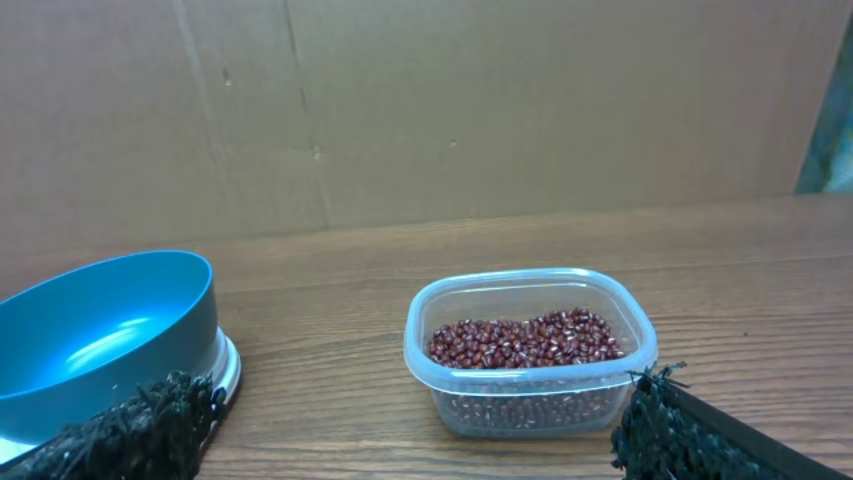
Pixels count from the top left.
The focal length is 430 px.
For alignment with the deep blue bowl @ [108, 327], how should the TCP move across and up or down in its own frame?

Left: 27 cm and down: 15 cm.

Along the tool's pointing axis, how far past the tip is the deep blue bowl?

Around 23 cm.

